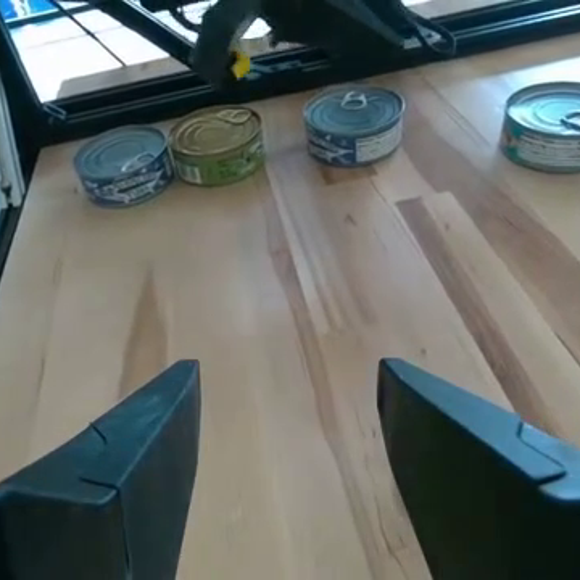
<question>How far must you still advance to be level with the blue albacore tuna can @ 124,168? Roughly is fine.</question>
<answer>35 centimeters more.</answer>
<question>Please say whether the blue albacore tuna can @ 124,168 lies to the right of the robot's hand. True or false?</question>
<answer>false</answer>
